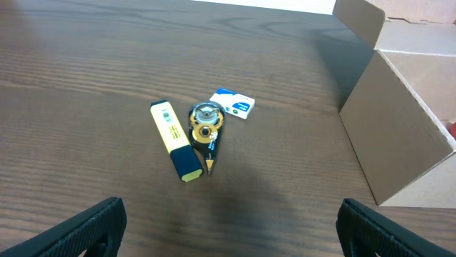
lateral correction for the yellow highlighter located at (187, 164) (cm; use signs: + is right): -4.2
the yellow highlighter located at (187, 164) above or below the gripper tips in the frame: above
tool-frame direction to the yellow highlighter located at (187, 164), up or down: down
